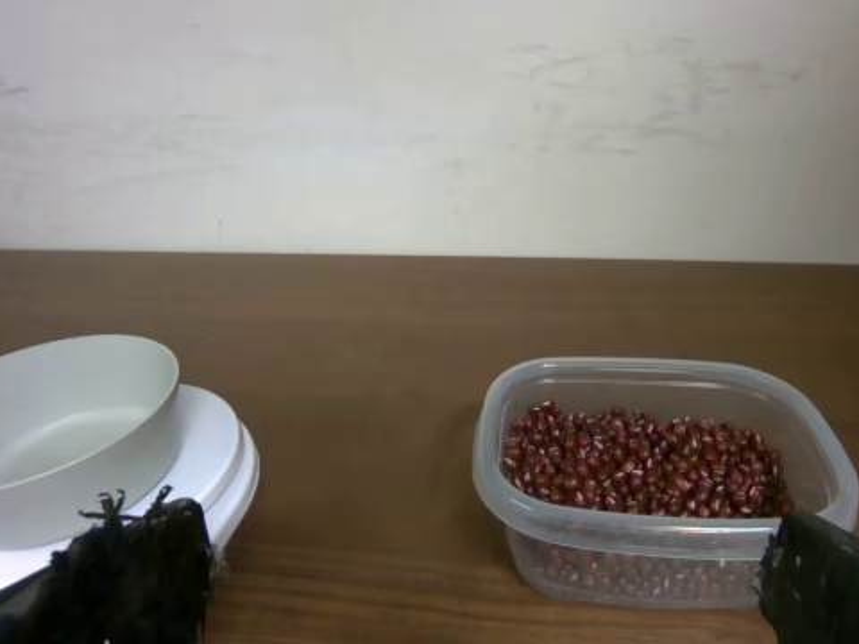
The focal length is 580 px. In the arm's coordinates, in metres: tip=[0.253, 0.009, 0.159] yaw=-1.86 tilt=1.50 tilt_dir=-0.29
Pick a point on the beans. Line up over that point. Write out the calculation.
Beans: pixel (646, 467)
Where the gripper would land: below the picture
Error right in the picture ≈ 0.068 m
Error up in the picture ≈ 0.143 m
Picture right, in the arm's axes = (cos(yaw), sin(yaw)) = (cos(-1.86), sin(-1.86)) = (-0.285, -0.958)
Picture up, in the arm's axes = (-sin(yaw), cos(yaw)) = (0.958, -0.285)
Move = error right × picture right + error up × picture up = 0.068 × (-0.285, -0.958) + 0.143 × (0.958, -0.285) = (0.118, -0.106) m
Target = tip + move = (0.253, 0.009) + (0.118, -0.106) = (0.371, -0.097) m
Length of the move = √(0.118² + (-0.106)²) = 0.159 m
Lined up before moving (within 0.02 m)? 0.159 ≥ 0.02, so no
